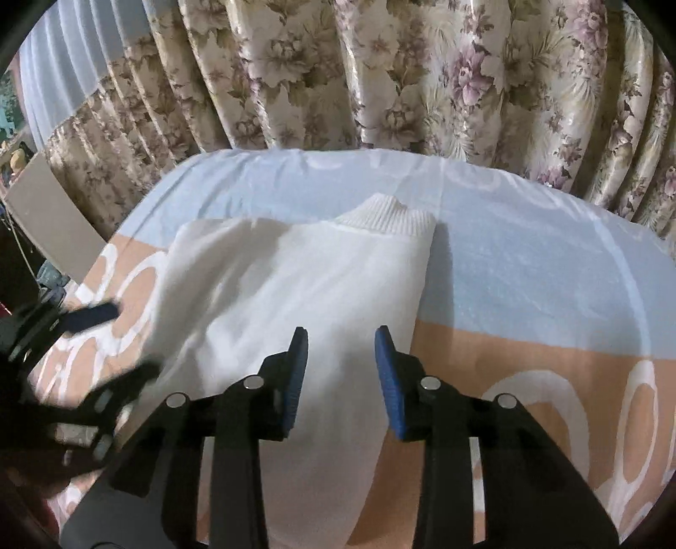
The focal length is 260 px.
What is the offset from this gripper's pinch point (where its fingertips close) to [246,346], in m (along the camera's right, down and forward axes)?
(-0.062, 0.015, 0.031)

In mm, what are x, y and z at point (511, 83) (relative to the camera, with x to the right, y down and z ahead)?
(339, -365, 324)

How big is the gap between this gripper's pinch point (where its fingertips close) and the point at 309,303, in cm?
5.6

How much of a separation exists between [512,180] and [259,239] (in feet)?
1.08

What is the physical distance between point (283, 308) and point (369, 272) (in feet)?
0.22

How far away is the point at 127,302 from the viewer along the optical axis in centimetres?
25.8

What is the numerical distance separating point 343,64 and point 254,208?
0.43 meters

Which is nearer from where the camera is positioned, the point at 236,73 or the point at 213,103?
the point at 236,73

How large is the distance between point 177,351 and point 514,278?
0.29 metres

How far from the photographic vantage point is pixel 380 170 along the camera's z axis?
0.33 metres

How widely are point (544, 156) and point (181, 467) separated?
2.071 ft

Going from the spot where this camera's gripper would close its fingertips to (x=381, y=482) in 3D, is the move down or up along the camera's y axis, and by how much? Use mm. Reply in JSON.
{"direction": "down", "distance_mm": 105}

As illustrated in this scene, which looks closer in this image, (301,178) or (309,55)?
(301,178)

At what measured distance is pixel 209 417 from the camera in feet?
0.20

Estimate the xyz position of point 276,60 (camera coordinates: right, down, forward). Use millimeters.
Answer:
(-129, -435, 402)

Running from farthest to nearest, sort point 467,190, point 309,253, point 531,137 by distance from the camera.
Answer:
point 531,137 > point 467,190 > point 309,253

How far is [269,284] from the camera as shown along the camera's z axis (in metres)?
0.20

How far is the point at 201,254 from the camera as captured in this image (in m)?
0.18

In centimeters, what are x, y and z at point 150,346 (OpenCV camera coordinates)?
(-14.2, 5.8, 15.4)

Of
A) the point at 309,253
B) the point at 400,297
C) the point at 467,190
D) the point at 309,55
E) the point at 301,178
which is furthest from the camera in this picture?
the point at 309,55

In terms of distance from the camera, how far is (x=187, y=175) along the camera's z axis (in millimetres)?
405

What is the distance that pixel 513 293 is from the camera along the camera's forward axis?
7.73 inches

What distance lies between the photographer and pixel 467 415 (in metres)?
0.06

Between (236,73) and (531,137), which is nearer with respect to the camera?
(531,137)

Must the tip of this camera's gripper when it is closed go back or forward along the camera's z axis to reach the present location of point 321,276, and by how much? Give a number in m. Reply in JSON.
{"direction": "forward", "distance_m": 0.065}

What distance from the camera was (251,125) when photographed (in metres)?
0.61
